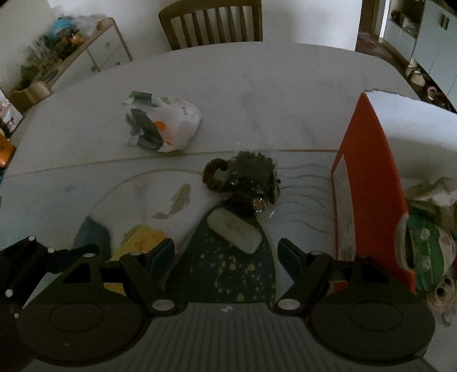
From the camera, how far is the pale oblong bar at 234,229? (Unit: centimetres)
Approx. 18 centimetres

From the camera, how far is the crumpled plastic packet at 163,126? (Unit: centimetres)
Approx. 22 centimetres

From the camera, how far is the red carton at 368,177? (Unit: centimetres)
Approx. 12 centimetres

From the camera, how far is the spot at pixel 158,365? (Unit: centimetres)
Approx. 3 centimetres

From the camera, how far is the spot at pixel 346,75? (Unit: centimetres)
Approx. 28 centimetres

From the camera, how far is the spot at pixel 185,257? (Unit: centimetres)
Approx. 19 centimetres

